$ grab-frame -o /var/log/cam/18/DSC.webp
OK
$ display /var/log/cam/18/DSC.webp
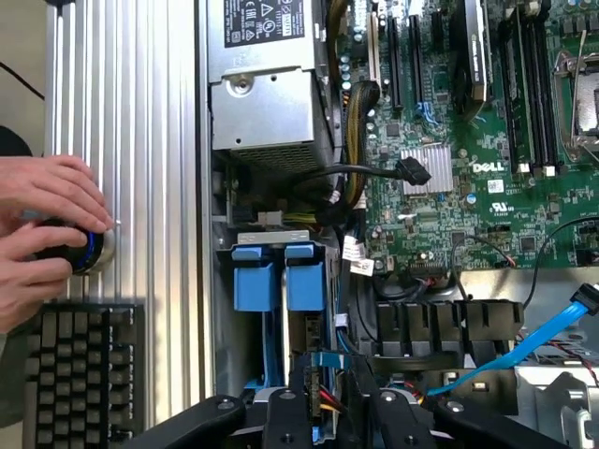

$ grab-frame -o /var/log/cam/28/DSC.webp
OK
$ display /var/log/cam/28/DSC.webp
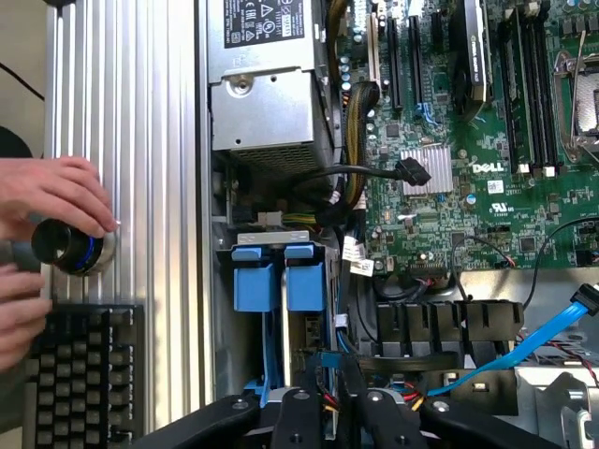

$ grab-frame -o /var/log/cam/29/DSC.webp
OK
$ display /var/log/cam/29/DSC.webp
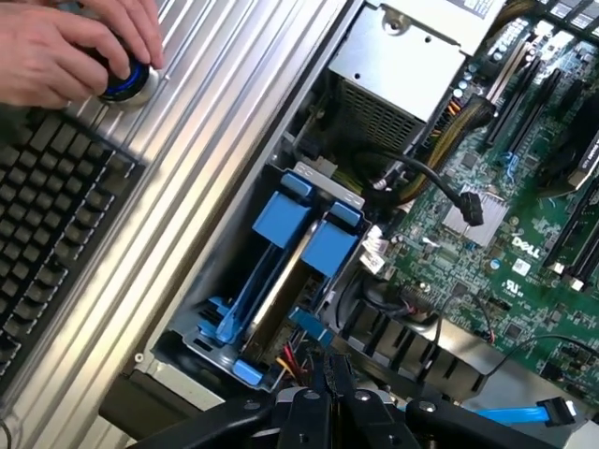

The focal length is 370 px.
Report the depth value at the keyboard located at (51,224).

It's about 0.346 metres away.

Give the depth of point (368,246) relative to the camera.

Close to 0.281 metres.

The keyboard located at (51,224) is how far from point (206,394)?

Just about 0.257 metres.

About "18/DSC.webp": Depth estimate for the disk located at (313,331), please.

Close to 0.220 metres.

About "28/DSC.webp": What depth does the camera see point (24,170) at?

Around 0.362 metres.

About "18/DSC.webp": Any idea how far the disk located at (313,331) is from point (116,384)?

Just about 0.261 metres.

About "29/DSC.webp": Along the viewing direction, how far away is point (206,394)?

Around 0.194 metres.

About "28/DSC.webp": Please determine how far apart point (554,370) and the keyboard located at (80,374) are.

About 0.419 metres, straight-line.

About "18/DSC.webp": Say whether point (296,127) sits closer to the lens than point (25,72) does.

Yes.

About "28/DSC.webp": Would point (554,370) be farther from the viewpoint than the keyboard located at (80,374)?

No.

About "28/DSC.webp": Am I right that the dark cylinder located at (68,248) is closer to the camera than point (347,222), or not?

No.

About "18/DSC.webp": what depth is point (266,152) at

Roughly 0.231 metres.

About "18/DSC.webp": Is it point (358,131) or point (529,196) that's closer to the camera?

That would be point (358,131).

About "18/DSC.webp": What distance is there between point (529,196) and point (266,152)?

Straight line: 0.247 metres.

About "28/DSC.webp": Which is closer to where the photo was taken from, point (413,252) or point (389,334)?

Point (389,334) is the nearer one.

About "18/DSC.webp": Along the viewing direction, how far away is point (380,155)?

Maybe 0.351 metres.

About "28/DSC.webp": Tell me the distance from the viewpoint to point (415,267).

Point (415,267) sits about 0.336 metres away.

